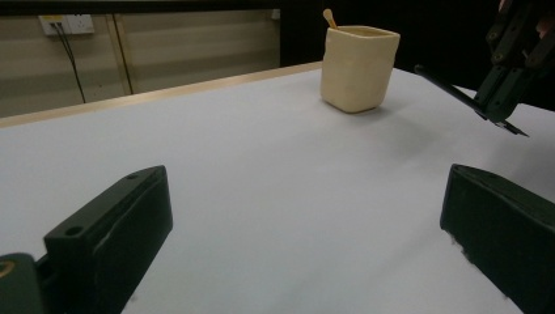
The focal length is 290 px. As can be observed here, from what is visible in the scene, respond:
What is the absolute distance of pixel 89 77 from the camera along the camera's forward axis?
4.165ft

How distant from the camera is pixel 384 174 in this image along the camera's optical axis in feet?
0.983

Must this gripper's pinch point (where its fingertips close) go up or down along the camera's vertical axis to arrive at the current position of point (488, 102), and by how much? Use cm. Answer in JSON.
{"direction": "up", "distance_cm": 5.1}

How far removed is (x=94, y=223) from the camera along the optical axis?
5.8 cm

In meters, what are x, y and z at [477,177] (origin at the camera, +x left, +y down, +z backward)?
(-0.055, 0.006, -0.078)

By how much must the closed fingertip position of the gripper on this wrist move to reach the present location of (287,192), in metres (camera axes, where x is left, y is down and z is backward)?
(0.001, 0.026, -0.154)

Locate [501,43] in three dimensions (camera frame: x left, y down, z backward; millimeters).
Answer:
(-183, -93, -231)

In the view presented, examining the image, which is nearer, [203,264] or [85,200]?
[203,264]

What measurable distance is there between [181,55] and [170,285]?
1.531 metres

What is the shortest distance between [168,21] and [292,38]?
2.037 ft

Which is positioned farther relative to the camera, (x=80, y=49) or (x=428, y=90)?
(x=80, y=49)

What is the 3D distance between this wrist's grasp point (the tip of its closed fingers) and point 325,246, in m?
0.123

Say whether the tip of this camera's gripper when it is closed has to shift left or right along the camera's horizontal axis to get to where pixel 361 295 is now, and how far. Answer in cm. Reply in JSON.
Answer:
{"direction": "right", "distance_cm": 4.5}

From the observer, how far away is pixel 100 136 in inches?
13.19

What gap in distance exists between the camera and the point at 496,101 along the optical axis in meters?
0.220

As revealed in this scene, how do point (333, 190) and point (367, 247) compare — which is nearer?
point (367, 247)

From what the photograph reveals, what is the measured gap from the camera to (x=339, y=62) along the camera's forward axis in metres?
0.397

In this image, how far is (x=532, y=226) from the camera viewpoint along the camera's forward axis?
0.201 feet

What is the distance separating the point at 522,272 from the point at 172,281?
184 millimetres

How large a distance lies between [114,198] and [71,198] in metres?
0.229

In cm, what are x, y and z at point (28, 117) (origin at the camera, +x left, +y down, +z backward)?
(36.9, -6.0, -41.7)

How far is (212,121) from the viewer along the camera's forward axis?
1.263ft

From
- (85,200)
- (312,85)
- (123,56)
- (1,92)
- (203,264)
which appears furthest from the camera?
(123,56)

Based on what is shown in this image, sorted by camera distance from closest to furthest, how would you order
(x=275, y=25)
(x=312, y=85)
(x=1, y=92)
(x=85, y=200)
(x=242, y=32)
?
(x=85, y=200), (x=312, y=85), (x=1, y=92), (x=242, y=32), (x=275, y=25)

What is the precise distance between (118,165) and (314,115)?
10.20 inches

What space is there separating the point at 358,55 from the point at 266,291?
1.031 ft

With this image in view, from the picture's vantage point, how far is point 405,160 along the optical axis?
326 millimetres
